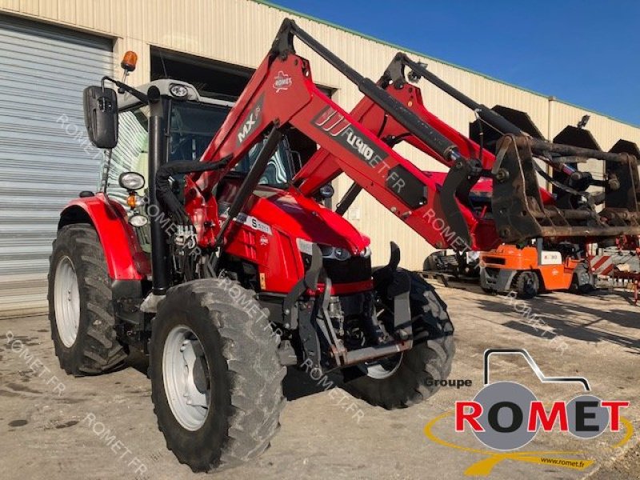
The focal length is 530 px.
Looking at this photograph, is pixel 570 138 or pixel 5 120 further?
pixel 570 138

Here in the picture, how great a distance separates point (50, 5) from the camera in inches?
292

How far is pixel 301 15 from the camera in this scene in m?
10.3

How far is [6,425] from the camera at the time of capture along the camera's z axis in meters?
3.62

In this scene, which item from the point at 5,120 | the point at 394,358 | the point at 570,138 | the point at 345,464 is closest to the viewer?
the point at 345,464

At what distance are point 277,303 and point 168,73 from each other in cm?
873

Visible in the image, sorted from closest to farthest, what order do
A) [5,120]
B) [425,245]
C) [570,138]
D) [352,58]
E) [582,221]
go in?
[582,221] → [5,120] → [352,58] → [425,245] → [570,138]

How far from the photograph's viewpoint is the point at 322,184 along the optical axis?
3.91 meters

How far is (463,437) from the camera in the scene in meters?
3.55

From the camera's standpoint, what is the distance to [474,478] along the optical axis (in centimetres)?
301

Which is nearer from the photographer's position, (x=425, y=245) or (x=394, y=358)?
(x=394, y=358)

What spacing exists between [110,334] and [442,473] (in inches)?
109

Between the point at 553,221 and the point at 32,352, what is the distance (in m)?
5.25

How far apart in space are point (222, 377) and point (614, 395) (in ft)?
11.6

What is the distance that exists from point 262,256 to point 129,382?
1.92 metres

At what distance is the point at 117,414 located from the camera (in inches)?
151

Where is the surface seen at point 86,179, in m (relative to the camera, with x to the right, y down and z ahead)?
(-3.63, -0.94, 8.28)

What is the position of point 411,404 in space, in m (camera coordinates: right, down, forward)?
(0.66, 1.18, 3.83)

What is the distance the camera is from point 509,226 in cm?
230

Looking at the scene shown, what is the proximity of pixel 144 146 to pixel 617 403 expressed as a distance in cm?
432

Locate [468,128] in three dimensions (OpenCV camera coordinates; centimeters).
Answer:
(393, -296, 1409)

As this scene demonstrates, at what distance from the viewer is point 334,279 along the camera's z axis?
3.47 m
